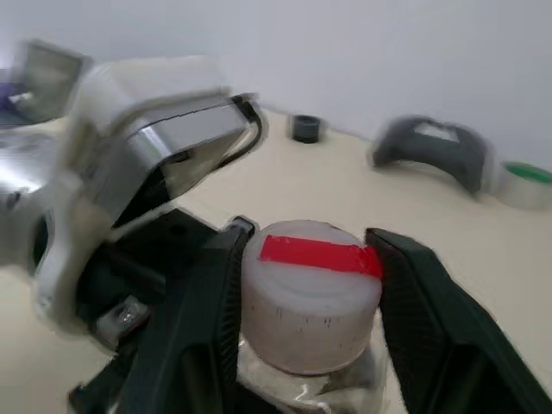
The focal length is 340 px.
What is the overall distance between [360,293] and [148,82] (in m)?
0.073

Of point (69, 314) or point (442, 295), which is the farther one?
point (69, 314)

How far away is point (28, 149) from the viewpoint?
150 millimetres

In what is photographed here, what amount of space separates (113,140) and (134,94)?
1.2 centimetres

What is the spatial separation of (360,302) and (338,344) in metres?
0.013

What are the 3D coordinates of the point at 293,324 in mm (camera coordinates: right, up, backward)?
(5, -28, -80)

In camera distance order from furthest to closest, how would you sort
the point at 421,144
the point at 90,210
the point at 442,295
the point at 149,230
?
the point at 421,144
the point at 149,230
the point at 90,210
the point at 442,295

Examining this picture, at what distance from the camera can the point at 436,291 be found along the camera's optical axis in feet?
0.217

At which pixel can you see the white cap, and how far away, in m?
[310, 297], 0.080 m

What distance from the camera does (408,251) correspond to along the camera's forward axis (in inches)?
3.06

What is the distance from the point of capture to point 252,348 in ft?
0.312

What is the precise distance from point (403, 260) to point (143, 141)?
0.065 metres

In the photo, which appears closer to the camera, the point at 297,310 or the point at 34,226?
the point at 297,310

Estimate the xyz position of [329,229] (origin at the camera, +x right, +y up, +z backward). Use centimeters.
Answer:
(1.6, -0.7, -9.8)

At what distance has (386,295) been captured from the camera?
8.4 centimetres

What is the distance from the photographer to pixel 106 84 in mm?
77

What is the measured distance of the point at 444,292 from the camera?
0.066 metres

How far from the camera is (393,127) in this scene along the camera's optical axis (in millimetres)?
520
